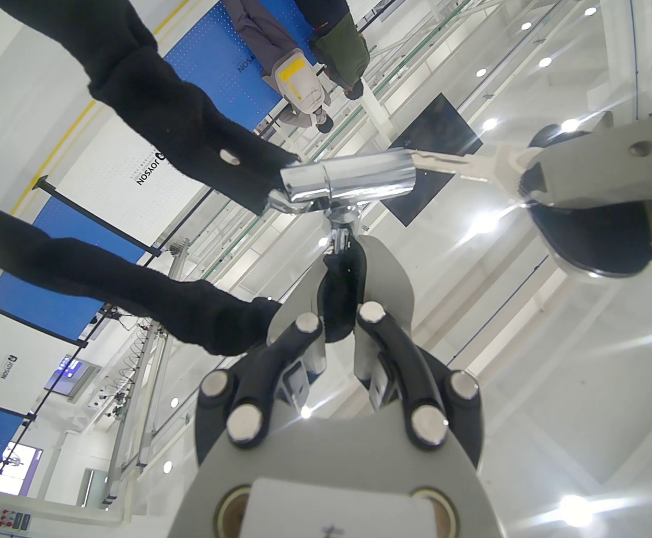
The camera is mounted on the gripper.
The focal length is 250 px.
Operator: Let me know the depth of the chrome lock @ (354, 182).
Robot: 0.10m
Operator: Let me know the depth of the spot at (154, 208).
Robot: 2.65m
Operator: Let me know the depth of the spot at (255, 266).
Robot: 5.85m
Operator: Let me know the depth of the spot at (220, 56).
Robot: 2.14m
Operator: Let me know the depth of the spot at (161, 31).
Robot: 1.95m
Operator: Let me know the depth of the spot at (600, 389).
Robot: 2.34m
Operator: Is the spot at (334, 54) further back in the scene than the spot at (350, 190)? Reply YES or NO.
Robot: YES
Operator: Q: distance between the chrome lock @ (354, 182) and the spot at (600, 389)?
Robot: 3.83m
